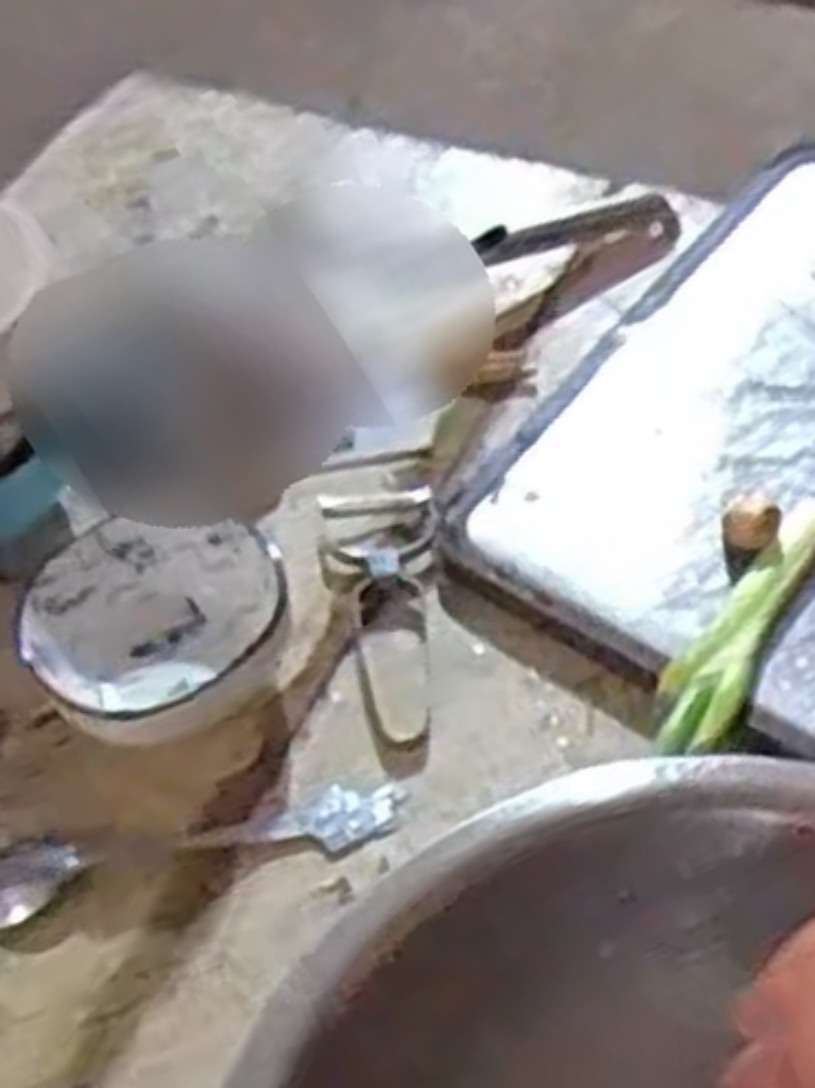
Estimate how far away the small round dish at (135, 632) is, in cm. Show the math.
Opposite edges: (14, 630), (287, 630)
Real size ≈ 11.8 cm
Apparent size = 287 - 14 = 273 px
Focal length ≈ 1550 px
Distance = focal length × real size / apparent size = 1550 × 11.8 / 273 = 67.0 cm
